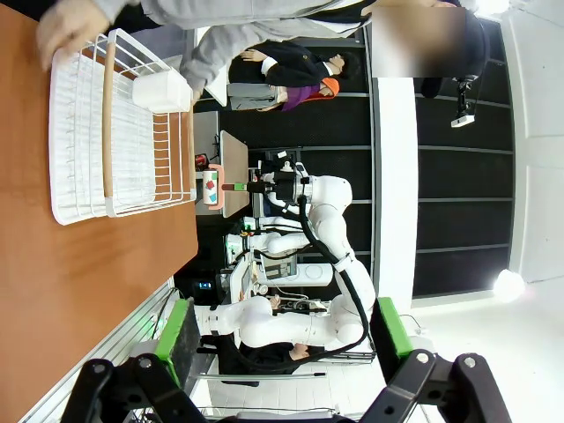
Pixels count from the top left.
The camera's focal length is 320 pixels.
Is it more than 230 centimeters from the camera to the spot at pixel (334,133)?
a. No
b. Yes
b
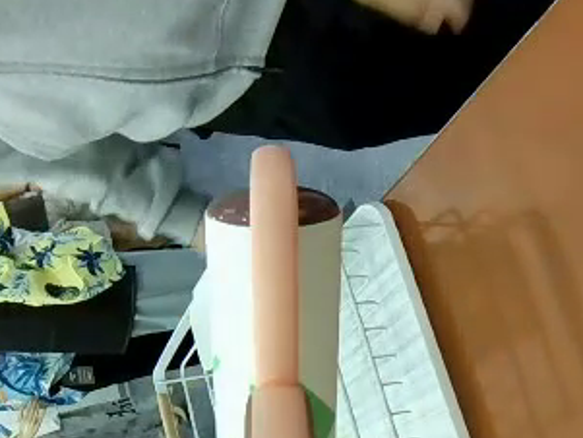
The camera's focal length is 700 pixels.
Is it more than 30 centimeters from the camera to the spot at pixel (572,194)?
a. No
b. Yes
b
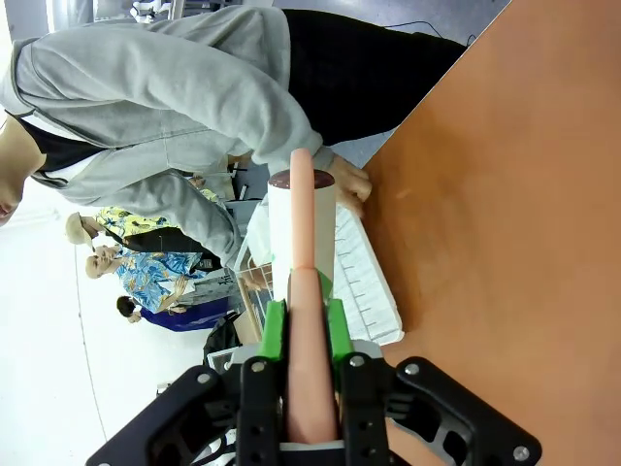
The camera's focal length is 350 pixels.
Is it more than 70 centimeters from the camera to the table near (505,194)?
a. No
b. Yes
a
